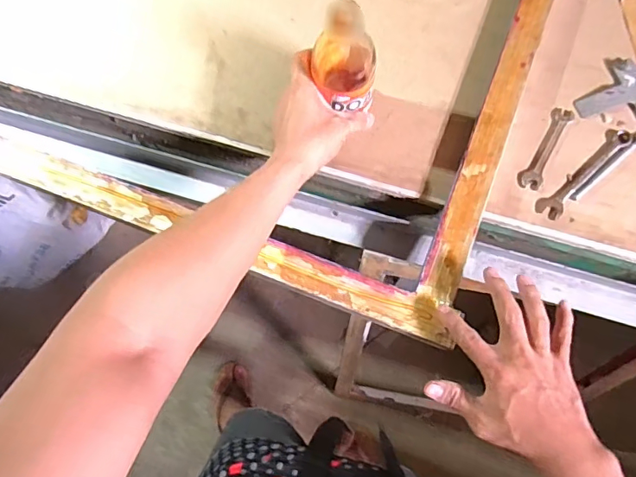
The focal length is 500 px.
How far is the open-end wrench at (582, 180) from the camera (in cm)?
56.7
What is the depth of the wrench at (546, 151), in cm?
57.5
